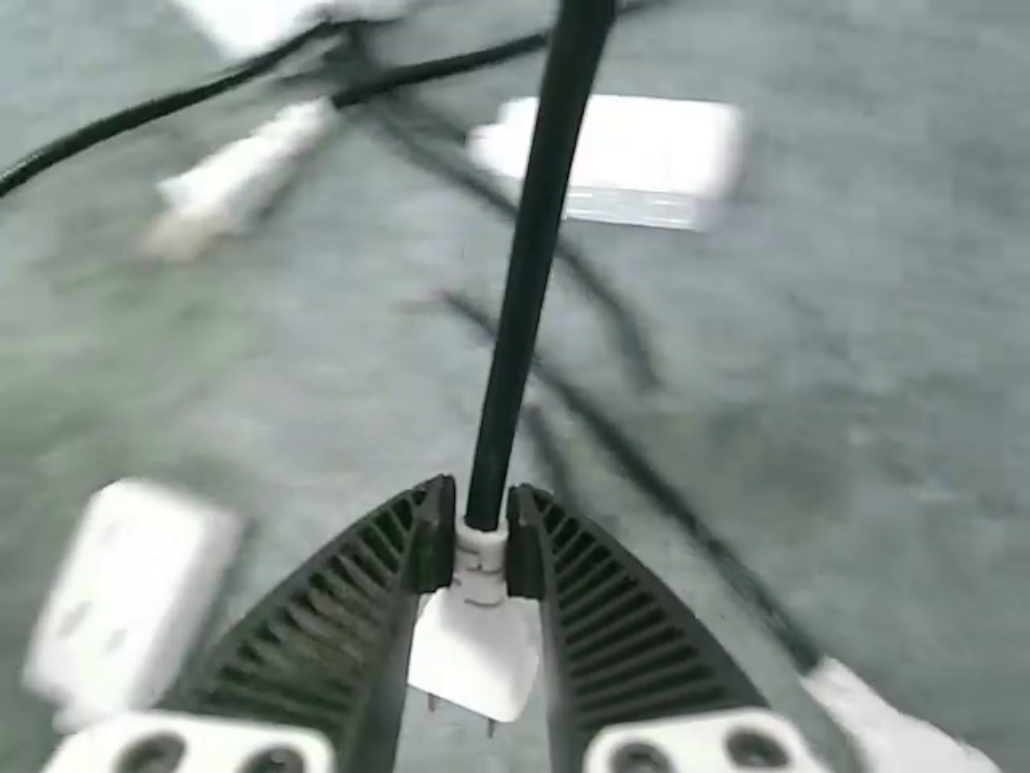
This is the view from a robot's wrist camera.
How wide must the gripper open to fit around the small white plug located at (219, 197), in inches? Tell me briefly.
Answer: The true width of the small white plug located at (219, 197) is 0.8 in.
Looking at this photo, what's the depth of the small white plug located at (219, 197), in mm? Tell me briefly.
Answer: The small white plug located at (219, 197) appears at a camera distance of 193 mm.
